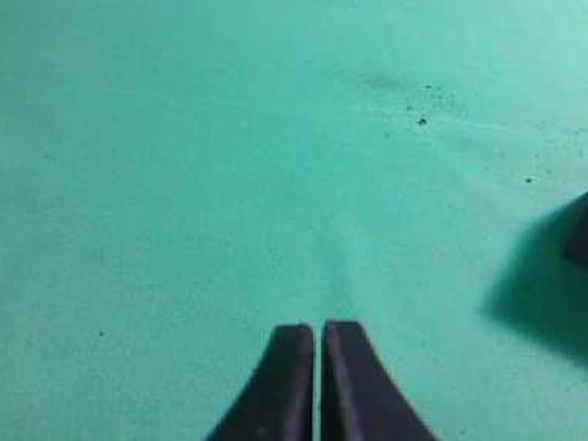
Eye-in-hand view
distance from camera to pixel (528,372)? No need to be exact.
Answer: It's about 299 millimetres away.
Relative to the camera, is pixel (17,37) nearer than pixel (330,218)? Reply YES or NO.
Answer: NO
How far into the scene is pixel (258,326), counting from the camera? No need to be exact.
Answer: The depth is 298 millimetres.
